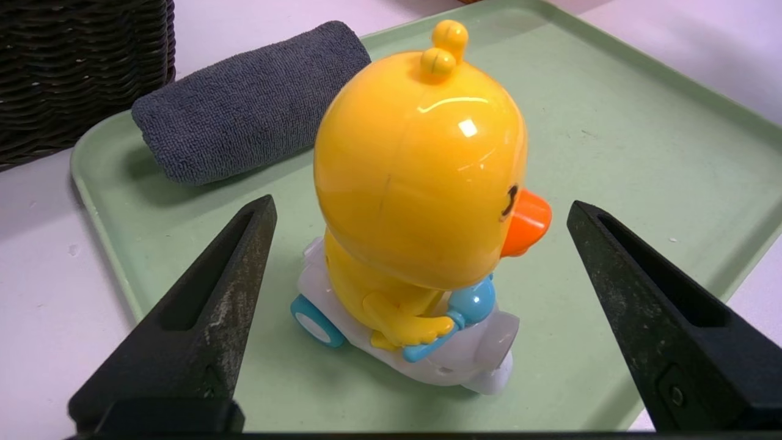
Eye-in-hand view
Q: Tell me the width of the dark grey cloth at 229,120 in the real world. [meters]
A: approx. 0.054 m
